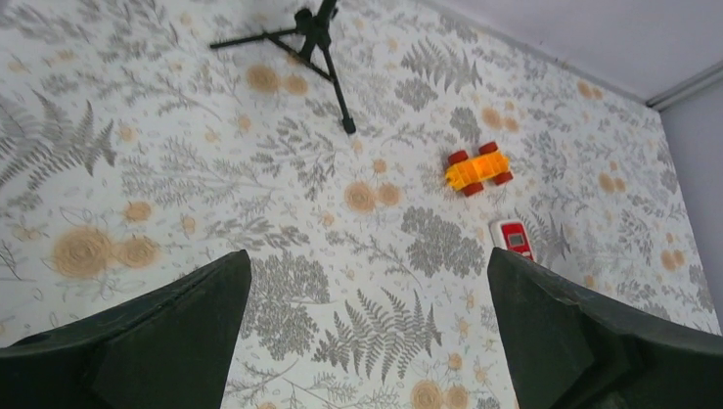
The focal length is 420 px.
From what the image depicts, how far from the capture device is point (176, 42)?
473 mm

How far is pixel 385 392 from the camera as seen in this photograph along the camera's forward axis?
1.428ft

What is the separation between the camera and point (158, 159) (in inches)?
16.57

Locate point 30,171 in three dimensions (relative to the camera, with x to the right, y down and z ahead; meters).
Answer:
(-0.287, -0.028, 0.373)

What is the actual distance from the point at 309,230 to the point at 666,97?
0.897m

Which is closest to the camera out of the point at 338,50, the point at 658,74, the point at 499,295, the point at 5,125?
the point at 499,295

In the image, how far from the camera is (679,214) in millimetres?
803

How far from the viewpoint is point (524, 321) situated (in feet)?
0.384

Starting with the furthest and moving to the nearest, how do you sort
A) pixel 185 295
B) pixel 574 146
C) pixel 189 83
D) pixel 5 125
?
1. pixel 574 146
2. pixel 189 83
3. pixel 5 125
4. pixel 185 295

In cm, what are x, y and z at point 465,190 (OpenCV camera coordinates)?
(14.0, -1.9, 56.1)

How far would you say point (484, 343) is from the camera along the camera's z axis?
50.8 centimetres

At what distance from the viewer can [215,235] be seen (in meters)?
0.419

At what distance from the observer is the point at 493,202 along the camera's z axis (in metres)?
0.595

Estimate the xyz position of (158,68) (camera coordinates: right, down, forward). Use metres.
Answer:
(-0.215, -0.144, 0.453)

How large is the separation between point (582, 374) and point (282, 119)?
455 mm

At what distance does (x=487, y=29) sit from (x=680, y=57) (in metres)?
0.417

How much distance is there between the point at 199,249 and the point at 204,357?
0.318 meters

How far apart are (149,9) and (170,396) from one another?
1.642 feet

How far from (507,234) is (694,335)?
0.505m

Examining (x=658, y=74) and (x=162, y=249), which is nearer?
(x=162, y=249)

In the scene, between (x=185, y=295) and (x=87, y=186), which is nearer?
(x=185, y=295)

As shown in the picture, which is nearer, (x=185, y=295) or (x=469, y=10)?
(x=185, y=295)

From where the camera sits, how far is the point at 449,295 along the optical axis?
0.510m
